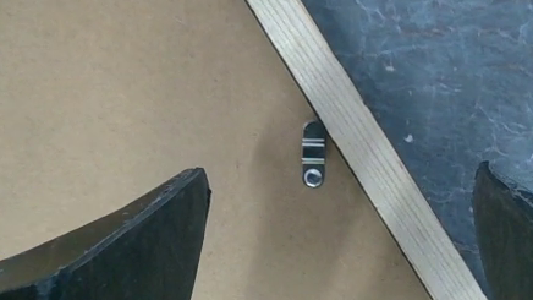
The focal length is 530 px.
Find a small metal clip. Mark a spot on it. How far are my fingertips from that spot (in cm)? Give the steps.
Where the fingertips would meet: pixel (338, 179), depth ~ 15.0 cm
Small metal clip: pixel (313, 142), depth ~ 18.2 cm
Forward = object depth - fingertip depth = 18.2 - 15.0 = 3.2 cm
Right of the fingertips ~ -0.9 cm
Down from the fingertips ~ -0.9 cm
Distance = sqrt(forward**2 + right**2 + down**2) = sqrt(3.2**2 + (-0.9)**2 + (-0.9)**2) = 3.4 cm
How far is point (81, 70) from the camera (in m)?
0.186
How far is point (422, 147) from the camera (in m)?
0.189
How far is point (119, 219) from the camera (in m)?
0.103
